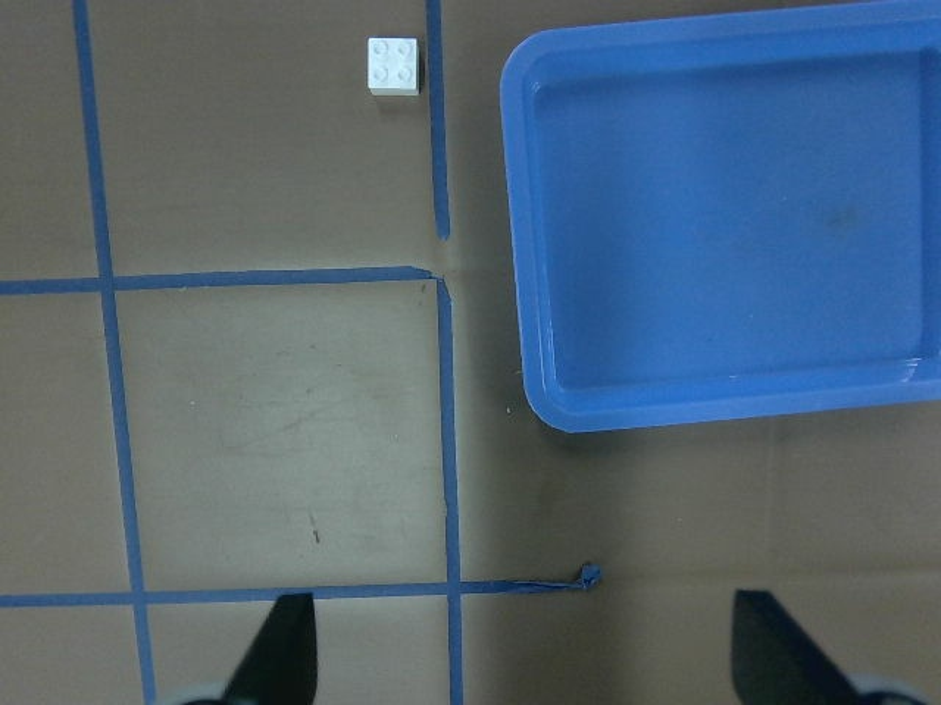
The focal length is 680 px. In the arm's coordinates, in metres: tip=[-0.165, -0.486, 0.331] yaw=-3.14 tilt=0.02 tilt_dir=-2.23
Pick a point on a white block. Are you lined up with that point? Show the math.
White block: pixel (393, 55)
Where the gripper would land: (489, 389)
Error right in the image ~ -0.060 m
Error up in the image ~ 0.228 m
Image right, in the arm's axes = (cos(yaw), sin(yaw)) = (cos(-3.14), sin(-3.14)) = (-1.000, -0.002)
Image up, in the arm's axes = (-sin(yaw), cos(yaw)) = (0.002, -1.000)
Move = error right * image right + error up * image up = -0.060 * (-1.000, -0.002) + 0.228 * (0.002, -1.000) = (0.060, -0.228) m
Goal = tip + move = (-0.165, -0.486) + (0.060, -0.228) = (-0.105, -0.714) m
Length of the move = sqrt(0.060**2 + (-0.228)**2) = 0.236 m
Lined up (within 0.02 m)? 0.236 >= 0.02, so no
